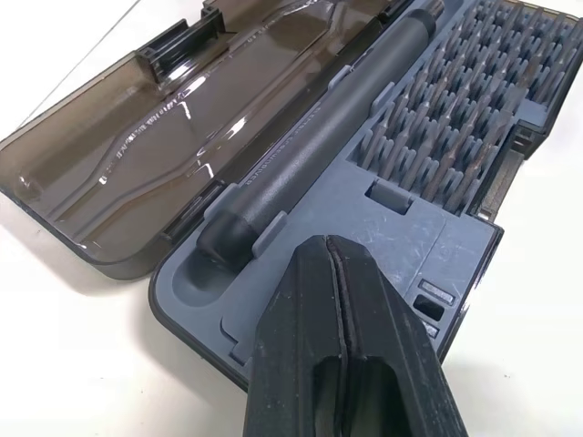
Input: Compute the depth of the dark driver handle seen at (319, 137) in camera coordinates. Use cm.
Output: 12.1 centimetres.
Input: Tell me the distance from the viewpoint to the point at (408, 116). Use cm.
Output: 13.0 centimetres.
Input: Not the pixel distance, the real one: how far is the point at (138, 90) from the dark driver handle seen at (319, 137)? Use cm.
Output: 9.9 centimetres.
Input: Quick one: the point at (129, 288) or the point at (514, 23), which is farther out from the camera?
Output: The point at (514, 23).
